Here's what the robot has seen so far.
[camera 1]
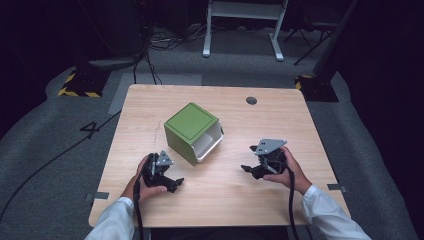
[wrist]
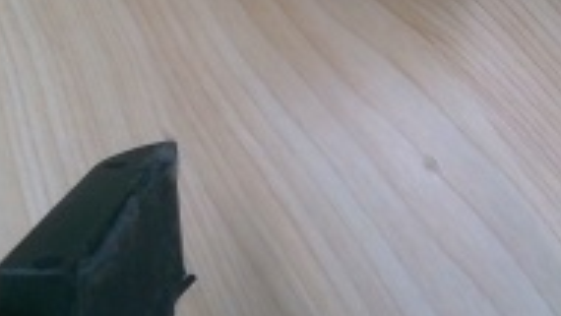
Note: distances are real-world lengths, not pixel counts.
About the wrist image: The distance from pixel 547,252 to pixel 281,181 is 3.1 inches.
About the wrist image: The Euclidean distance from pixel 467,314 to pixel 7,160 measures 5.1 inches.
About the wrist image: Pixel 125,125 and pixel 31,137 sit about 1.0 inches from each other.
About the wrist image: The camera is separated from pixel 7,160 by 7.0 inches.
